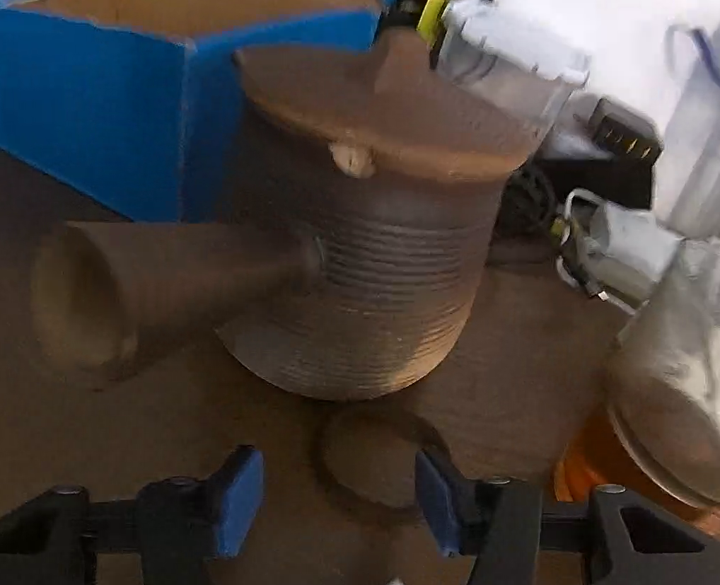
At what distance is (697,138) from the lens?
1.260 feet

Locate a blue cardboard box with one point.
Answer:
(78,94)

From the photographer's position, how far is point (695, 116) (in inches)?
14.84

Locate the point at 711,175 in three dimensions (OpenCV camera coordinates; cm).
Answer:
(31.7, -11.0, 38.5)

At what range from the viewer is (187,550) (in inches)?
2.54

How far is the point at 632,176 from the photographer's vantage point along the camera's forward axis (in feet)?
1.19

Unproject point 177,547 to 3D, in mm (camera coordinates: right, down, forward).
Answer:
(-26, 36, 65)

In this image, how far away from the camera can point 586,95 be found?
1.331 feet

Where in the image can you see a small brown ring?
[381, 462]

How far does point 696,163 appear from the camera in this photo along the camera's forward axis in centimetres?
39.4

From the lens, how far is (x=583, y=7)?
1.255 ft

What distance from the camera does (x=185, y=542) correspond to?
6.7 centimetres
